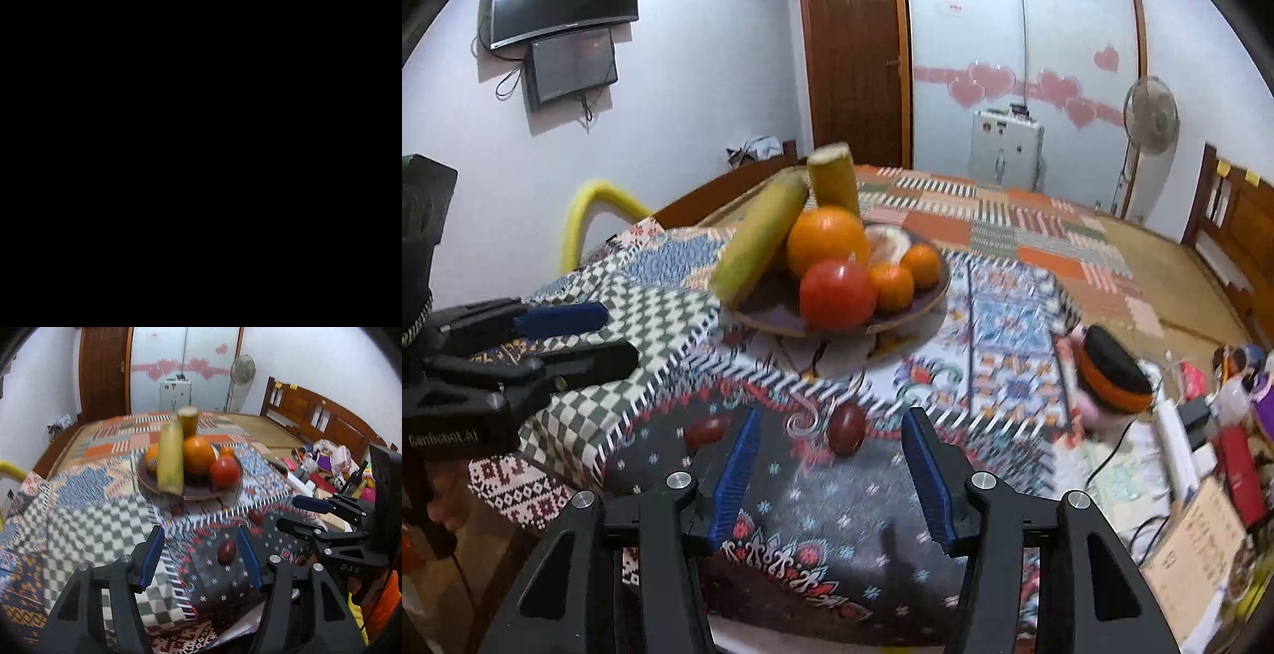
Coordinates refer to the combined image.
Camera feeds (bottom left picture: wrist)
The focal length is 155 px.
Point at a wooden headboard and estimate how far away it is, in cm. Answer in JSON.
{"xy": [314, 410], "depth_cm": 95.6}
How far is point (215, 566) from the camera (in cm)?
16.2
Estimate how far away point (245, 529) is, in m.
0.107
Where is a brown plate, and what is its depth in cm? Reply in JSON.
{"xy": [198, 494], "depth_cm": 22.4}
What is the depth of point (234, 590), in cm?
14.0
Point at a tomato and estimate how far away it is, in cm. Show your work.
Position in the image: (225, 472)
Edge pixels: (221, 457), (228, 489)
Apparent span = sqrt((228 - 221)**2 + (489 - 457)**2) = 33 px
Actual span ~ 4.7 cm
Distance from the camera = focal length * actual span / apparent span = 155 * 4.7 / 33 = 22.1 cm
